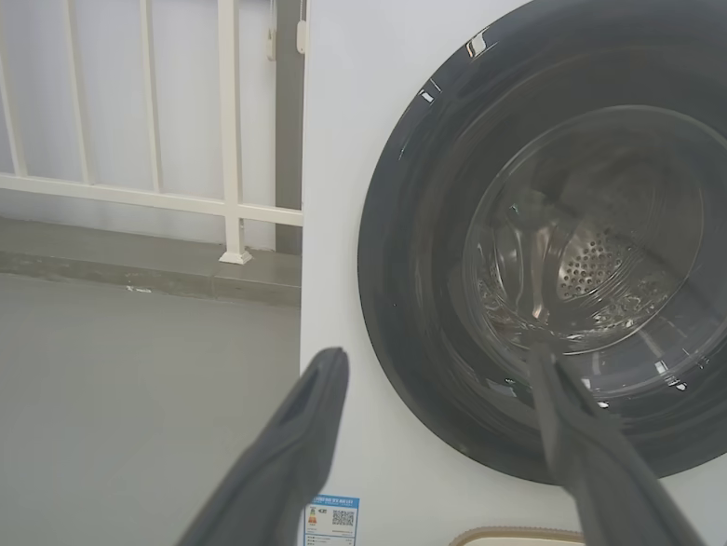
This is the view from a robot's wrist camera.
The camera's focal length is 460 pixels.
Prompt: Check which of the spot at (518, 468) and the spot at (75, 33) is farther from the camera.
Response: spot at (75, 33)

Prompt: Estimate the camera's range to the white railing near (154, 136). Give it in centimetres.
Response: 135.7

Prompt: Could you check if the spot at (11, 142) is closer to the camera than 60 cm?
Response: No

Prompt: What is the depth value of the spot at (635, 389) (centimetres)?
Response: 45.8

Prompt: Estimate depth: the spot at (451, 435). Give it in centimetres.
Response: 46.3

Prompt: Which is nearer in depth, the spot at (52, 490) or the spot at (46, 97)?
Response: spot at (52, 490)

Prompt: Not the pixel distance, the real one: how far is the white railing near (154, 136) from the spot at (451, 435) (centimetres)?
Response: 122.0

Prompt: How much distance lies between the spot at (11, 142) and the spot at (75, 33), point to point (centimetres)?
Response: 35.3

